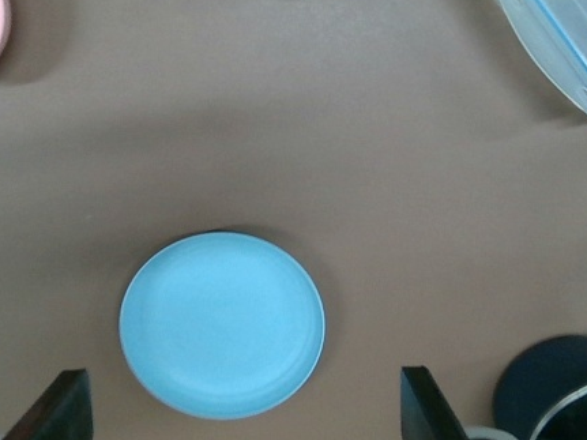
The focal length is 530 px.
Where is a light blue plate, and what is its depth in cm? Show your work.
Pixel: (222, 313)
Opposite edges: (120, 325), (323, 325)
Apparent size = 323 − 120 = 203 px
Actual size ≈ 20.1 cm
Depth = focal length × actual size / apparent size = 530 × 20.1 / 203 = 52.5 cm
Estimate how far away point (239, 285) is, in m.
0.523
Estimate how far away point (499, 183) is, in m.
0.510
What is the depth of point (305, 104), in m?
0.487
